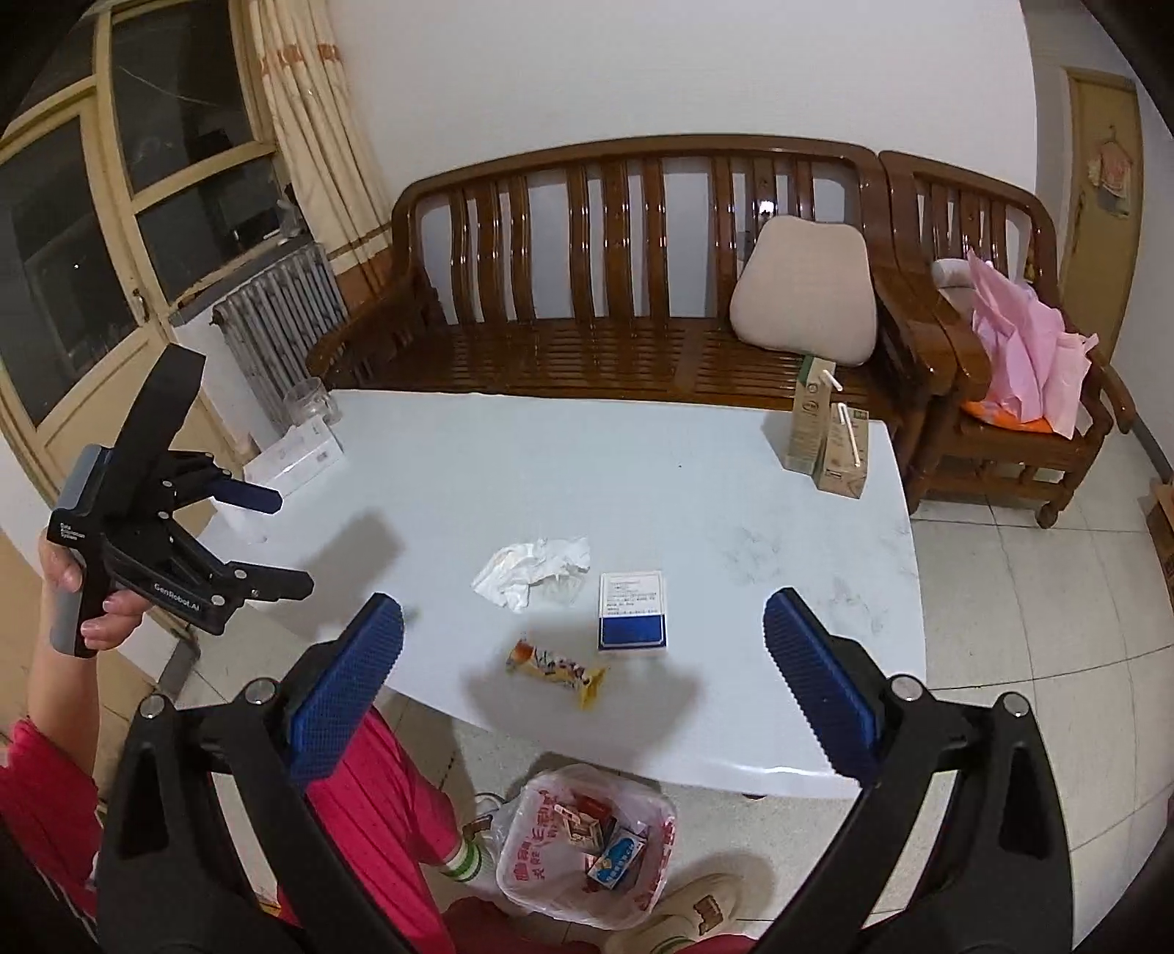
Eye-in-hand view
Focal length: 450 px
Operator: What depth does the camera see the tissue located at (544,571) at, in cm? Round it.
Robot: 42 cm
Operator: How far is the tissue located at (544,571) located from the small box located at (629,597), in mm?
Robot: 84 mm
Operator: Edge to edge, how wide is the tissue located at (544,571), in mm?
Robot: 60 mm
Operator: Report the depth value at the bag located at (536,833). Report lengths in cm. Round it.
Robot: 51 cm
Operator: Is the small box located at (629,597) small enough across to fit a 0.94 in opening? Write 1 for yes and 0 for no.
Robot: 0
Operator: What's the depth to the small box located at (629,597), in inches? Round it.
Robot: 16 in
